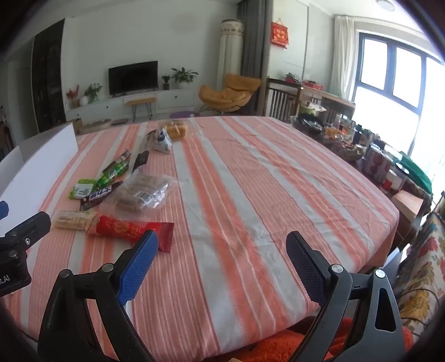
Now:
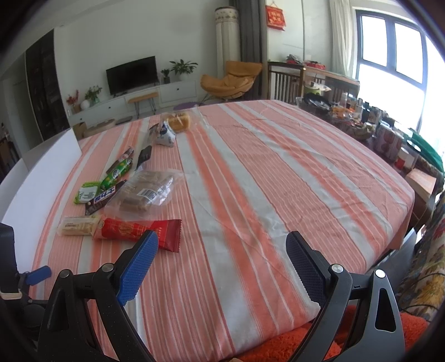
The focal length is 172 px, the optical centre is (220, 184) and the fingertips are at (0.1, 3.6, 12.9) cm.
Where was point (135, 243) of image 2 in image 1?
[133, 243]
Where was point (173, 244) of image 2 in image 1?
[165, 245]
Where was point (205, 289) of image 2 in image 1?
[193, 288]
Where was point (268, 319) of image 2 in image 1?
[252, 319]
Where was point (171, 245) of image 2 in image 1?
[163, 246]
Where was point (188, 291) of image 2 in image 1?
[177, 289]
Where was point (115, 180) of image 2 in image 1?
[111, 180]
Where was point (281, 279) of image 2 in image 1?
[264, 283]
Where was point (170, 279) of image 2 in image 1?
[160, 277]
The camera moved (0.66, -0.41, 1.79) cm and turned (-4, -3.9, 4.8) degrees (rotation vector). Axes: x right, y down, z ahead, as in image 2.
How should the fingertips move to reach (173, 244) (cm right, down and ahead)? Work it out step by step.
In image 1: (165, 245)
Lens distortion: small
Corrected for the turn = (165, 245) rotated by (4, 3.9, -4.8) degrees = (183, 235)
Shift in x = 183 − 173 = 10 px
Pixels from centre = 183 − 220 = -37 px
Depth = (focal length × move right − pixels from centre × move ahead) / shift = (172 × 0.66 − (-37) × 1.79) / 10 = (113.52 − (-66.23)) / 10 = 179.75 / 10 = 18.0 cm
Right of the camera ≈ -5.2 cm
Down from the camera ≈ 6.8 cm
From the fingertips = (right, down, depth) − fingertips = (-5.2, 6.8, 18.0) − (0.1, 3.6, 12.9) = (-5.3, 3.2, 5.1) cm
Between the fingers? no
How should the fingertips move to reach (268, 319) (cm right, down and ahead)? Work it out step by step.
In image 1: (252, 319)
Lens distortion: too large to triangulate
Depth by eye ≈ 12.4 cm
Right of the camera ≈ 4.7 cm
Down from the camera ≈ 13.2 cm
From the fingertips = (right, down, depth) − fingertips = (4.7, 13.2, 12.4) − (0.1, 3.6, 12.9) = (4.6, 9.6, -0.5) cm
Between the fingers? no
